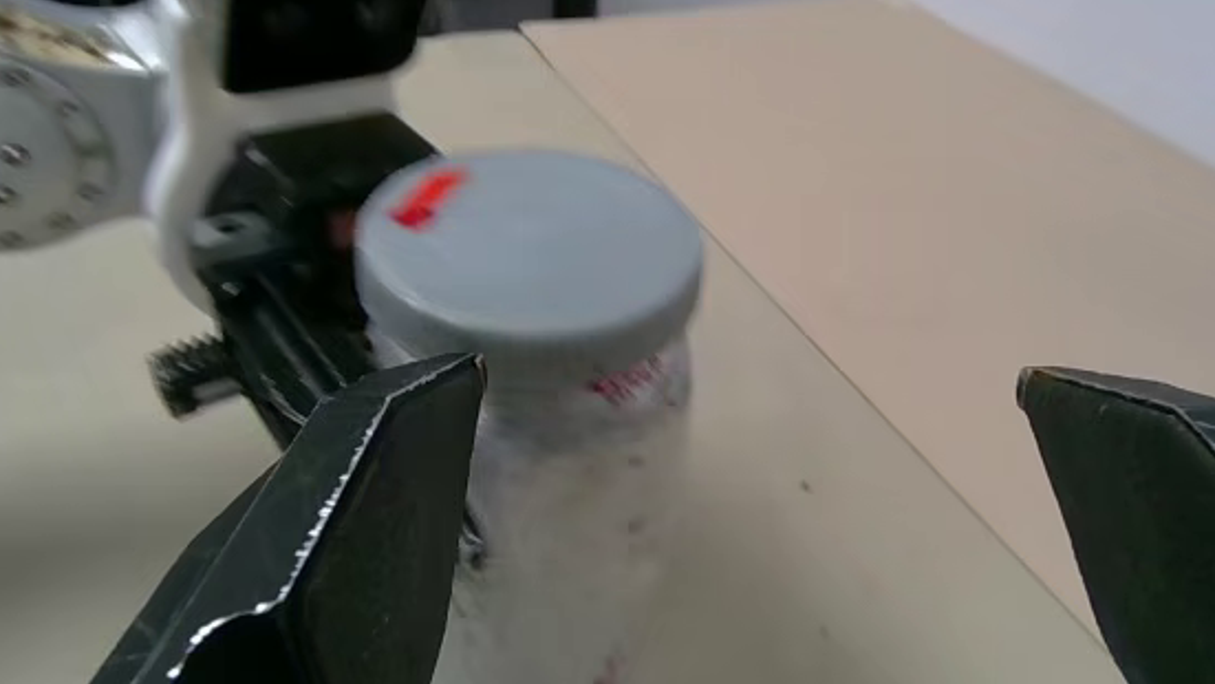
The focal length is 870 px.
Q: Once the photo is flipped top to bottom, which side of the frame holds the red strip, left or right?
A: Left
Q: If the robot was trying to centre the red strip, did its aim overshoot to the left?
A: No
